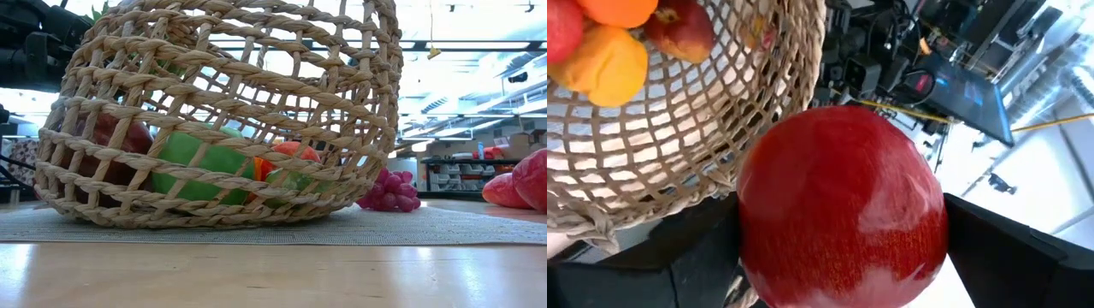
Give me the range from the camera to the red pomegranate at (841, 206). [inches] A rough figure will do. -> 3 in
